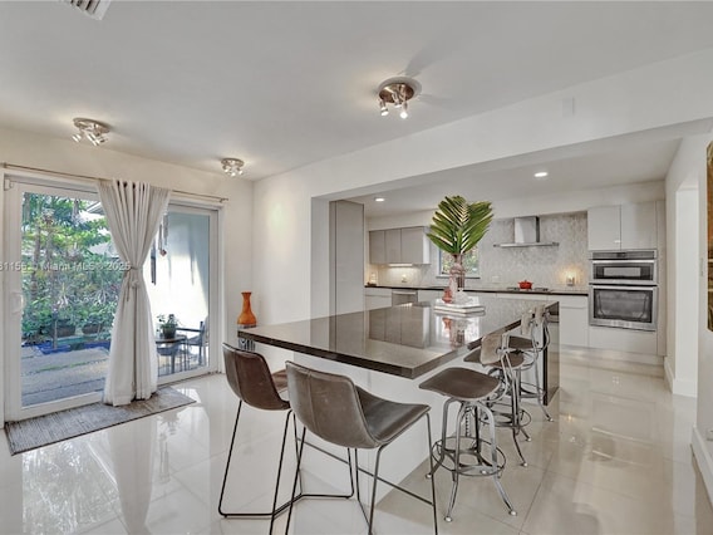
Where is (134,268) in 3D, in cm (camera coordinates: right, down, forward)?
(-218, 1, 366)

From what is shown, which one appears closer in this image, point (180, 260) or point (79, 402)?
point (79, 402)

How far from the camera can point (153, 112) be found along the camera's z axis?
8.91 ft

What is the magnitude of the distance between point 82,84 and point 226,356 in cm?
198

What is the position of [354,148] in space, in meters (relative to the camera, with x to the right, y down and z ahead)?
(-0.01, -1.12, 3.44)

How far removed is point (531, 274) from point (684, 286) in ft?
8.36

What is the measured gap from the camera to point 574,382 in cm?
387

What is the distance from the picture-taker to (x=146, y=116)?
109 inches

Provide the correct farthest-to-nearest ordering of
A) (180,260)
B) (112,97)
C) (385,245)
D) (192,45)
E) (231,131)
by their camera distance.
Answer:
(385,245)
(180,260)
(231,131)
(112,97)
(192,45)

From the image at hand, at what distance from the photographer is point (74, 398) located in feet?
11.3

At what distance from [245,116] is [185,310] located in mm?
2509

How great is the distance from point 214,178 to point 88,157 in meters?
1.18

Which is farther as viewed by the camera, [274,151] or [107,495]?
[274,151]

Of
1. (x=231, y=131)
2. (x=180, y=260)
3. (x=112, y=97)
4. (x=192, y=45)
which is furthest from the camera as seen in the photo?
(x=180, y=260)

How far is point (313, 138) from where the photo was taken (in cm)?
322

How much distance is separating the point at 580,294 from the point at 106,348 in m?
5.77

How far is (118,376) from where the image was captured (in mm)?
3514

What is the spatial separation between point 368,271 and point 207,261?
4.04 m

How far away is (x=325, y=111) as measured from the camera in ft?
8.74

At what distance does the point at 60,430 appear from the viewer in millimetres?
2945

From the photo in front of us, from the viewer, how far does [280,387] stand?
1.83 meters

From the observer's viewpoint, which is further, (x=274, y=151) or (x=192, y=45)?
(x=274, y=151)

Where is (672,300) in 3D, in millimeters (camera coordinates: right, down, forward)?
(3317, 349, 3656)
